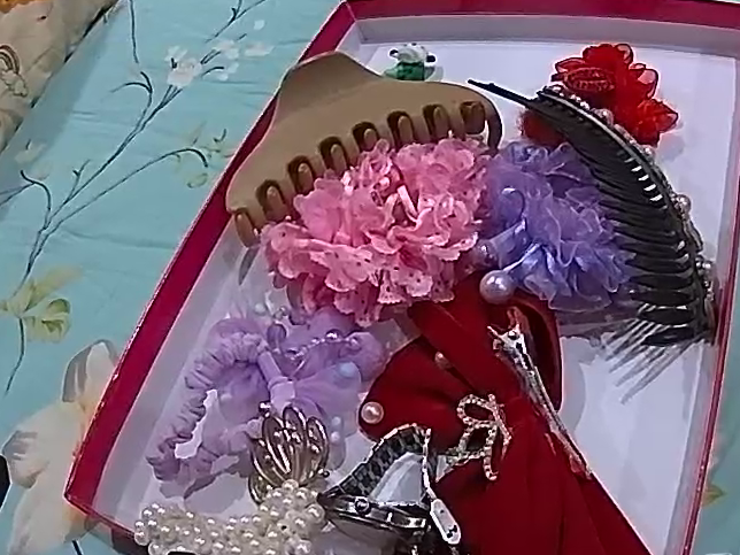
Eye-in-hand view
Q1. If a scanner read the photo column by column starting from the left, which would it reach first: the pink scrunchie or the red velvet bow?
A1. the pink scrunchie

Q2. If fog creeps into the image from the bottom edge, which of the red velvet bow or the pink scrunchie is swallowed first?
A2. the red velvet bow

Q3. If this photo were flipped vertically, which side of the pink scrunchie would the black comb appear on, right or left?
A3. right

Q4. Project the centers of the red velvet bow and the black comb onto the image's horizontal axis. Which end of the resulting interval, left or right, comes from the red velvet bow?
A4. left

